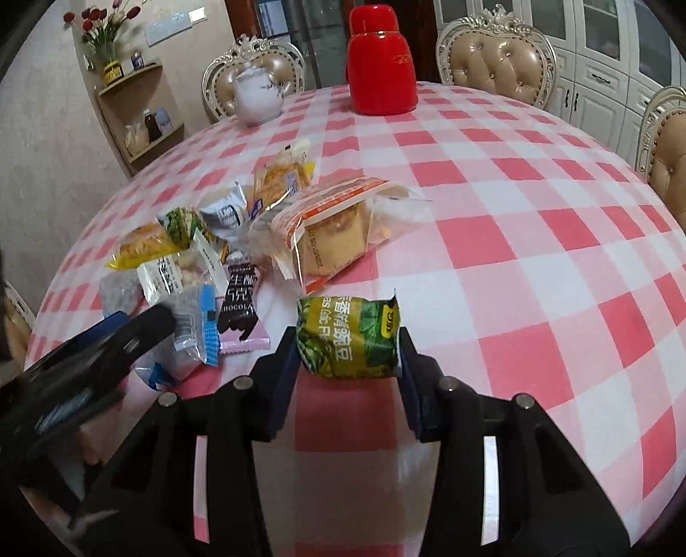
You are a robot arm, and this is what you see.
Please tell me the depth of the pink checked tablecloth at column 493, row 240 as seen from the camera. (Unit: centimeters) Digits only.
18.4

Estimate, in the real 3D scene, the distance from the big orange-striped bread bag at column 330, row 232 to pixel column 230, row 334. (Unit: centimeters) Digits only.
9.0

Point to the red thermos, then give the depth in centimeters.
column 382, row 64, 35.6 centimetres

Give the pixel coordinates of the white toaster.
white toaster not found

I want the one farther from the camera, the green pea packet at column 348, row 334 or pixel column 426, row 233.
pixel column 426, row 233

